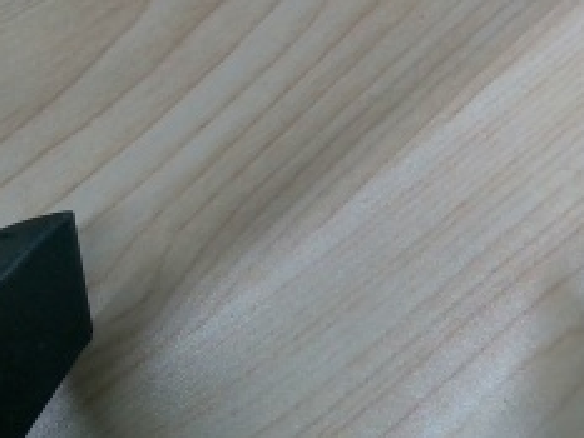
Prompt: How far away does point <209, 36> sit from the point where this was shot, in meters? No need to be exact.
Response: Approximately 0.14 meters.

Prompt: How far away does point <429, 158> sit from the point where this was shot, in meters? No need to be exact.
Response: Approximately 0.12 meters.

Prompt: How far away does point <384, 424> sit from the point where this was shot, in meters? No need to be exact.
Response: Approximately 0.10 meters.

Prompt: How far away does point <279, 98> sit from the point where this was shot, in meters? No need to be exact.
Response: Approximately 0.13 meters.

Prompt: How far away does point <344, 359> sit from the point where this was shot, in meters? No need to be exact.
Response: Approximately 0.10 meters.

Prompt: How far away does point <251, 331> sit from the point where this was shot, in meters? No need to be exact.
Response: Approximately 0.10 meters.

